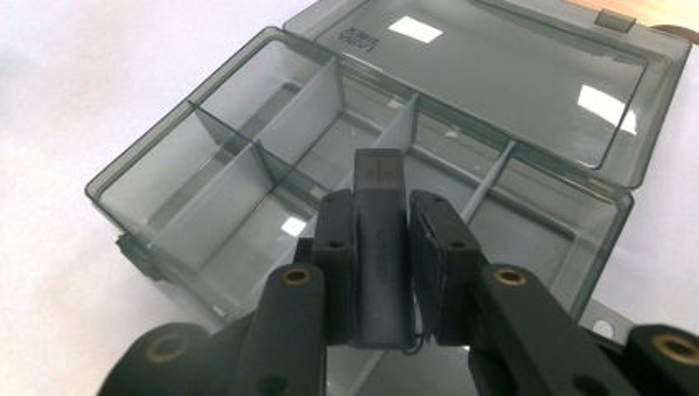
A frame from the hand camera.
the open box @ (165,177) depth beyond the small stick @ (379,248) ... 10 cm
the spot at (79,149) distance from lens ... 23 cm
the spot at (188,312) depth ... 17 cm
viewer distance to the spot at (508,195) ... 18 cm
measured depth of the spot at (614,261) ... 17 cm
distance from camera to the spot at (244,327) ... 7 cm
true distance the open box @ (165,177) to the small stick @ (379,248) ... 15 cm
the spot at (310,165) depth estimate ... 20 cm
